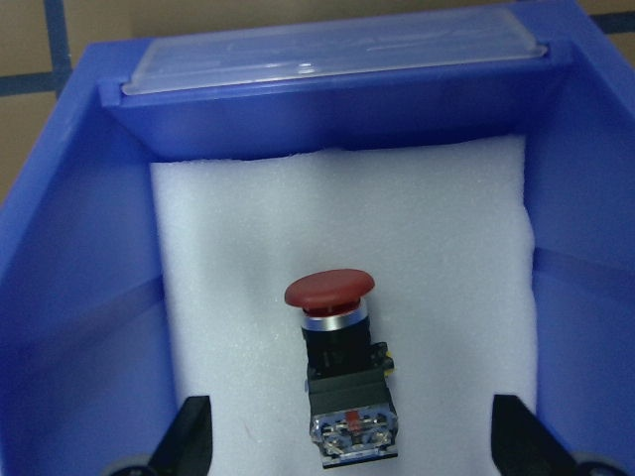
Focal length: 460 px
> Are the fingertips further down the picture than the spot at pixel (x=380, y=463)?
no
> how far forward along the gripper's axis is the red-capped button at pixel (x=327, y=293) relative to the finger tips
roughly 0.026 meters
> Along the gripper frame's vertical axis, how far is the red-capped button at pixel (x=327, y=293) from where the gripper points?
0.034 meters up
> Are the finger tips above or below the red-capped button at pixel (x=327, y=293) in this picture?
below
